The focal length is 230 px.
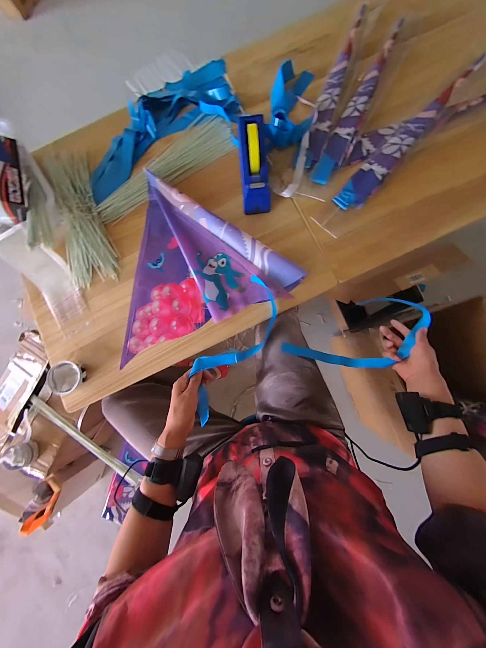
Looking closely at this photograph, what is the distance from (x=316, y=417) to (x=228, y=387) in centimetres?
72.0

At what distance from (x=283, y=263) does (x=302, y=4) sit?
7.908 feet

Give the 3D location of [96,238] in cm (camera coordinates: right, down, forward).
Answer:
(-40.6, -23.5, 62.5)

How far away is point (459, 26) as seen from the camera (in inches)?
25.74

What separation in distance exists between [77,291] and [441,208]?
101.0cm

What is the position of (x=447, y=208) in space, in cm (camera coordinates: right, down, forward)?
(53.5, -30.3, 59.3)

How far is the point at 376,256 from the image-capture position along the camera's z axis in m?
0.58

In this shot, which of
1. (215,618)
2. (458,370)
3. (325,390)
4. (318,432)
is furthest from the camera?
(458,370)

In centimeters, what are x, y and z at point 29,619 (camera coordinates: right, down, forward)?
(-116.7, 161.4, 123.4)

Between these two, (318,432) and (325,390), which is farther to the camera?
(325,390)

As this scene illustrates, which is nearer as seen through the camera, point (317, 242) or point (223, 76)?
point (317, 242)

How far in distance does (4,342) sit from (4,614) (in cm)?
141.5

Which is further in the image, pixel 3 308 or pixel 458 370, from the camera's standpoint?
pixel 3 308

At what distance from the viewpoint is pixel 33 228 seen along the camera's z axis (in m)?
0.53

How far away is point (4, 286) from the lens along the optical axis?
124.8 cm

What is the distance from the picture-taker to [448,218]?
58.2cm

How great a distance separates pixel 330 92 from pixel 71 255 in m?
0.85

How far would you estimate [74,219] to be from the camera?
0.62m

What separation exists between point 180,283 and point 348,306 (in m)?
0.78

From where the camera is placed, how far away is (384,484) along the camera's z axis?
103.0cm

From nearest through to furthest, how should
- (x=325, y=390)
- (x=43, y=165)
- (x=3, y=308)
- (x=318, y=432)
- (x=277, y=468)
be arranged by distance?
1. (x=277, y=468)
2. (x=318, y=432)
3. (x=325, y=390)
4. (x=43, y=165)
5. (x=3, y=308)

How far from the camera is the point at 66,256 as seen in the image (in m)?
0.63

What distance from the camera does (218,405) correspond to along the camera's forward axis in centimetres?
114.7
